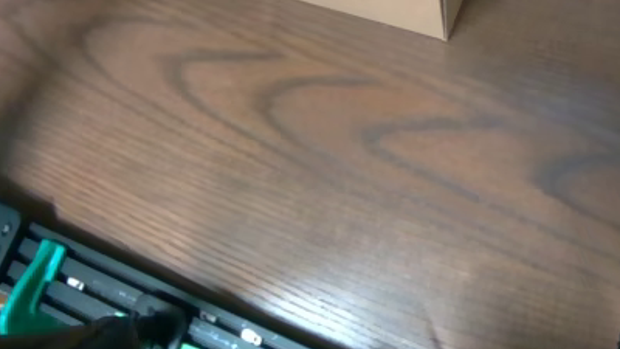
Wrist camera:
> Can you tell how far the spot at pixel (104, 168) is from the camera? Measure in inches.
18.4 inches.
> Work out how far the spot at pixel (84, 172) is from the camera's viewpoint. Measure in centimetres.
47.1 centimetres.
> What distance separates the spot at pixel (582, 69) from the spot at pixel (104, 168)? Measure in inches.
16.0 inches.
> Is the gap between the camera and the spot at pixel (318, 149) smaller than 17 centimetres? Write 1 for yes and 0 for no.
0
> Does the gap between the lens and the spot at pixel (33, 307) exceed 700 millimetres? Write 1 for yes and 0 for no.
0
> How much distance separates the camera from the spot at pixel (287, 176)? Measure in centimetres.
41.3 centimetres.
